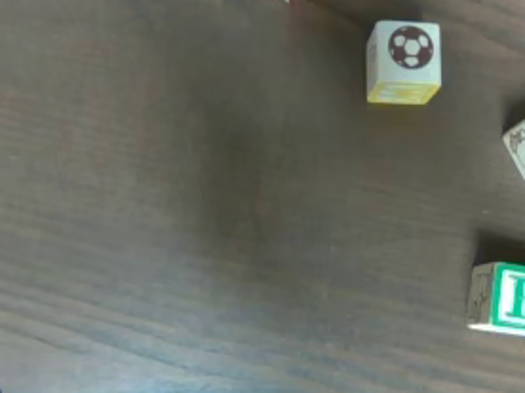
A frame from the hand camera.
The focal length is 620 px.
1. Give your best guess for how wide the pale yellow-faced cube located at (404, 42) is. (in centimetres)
3.3 cm
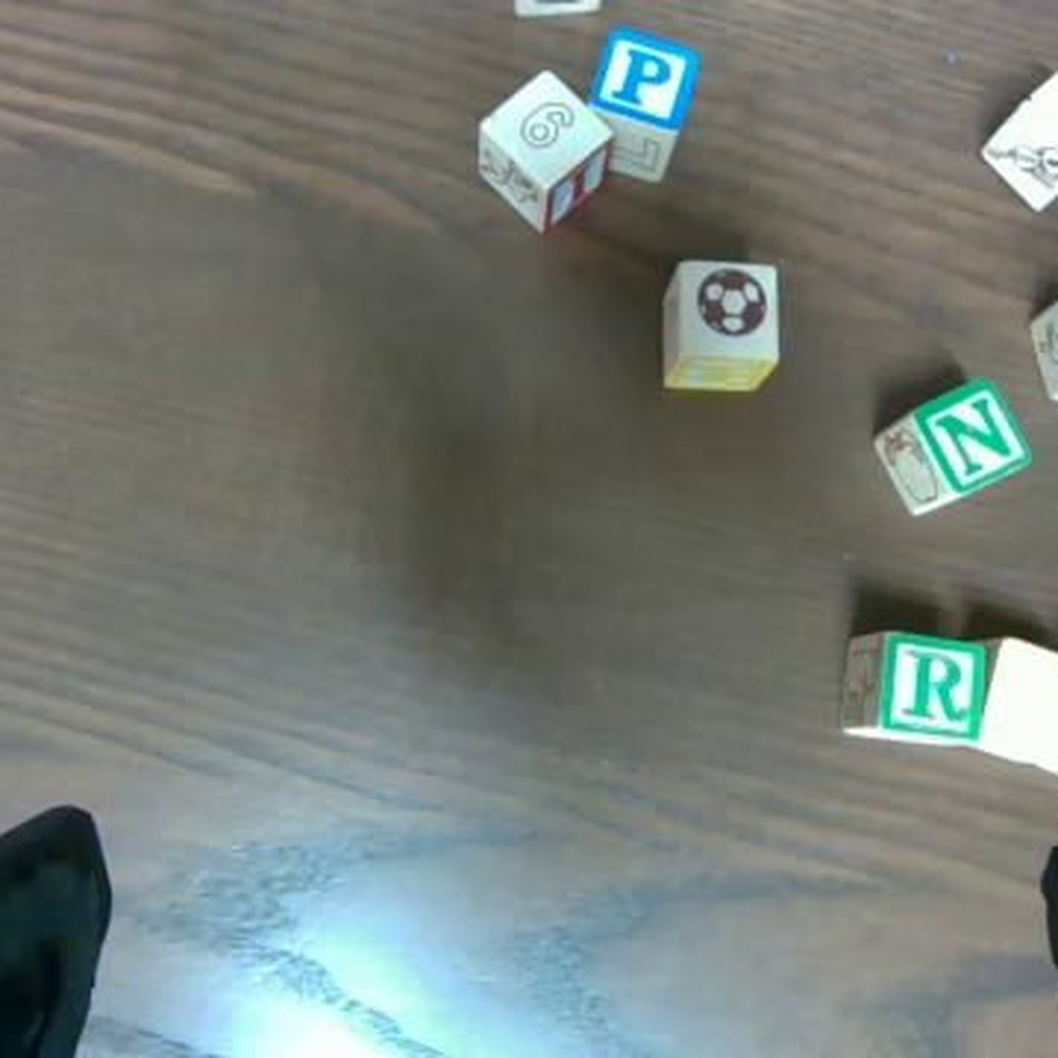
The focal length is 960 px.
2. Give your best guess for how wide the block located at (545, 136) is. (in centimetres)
3.6 cm
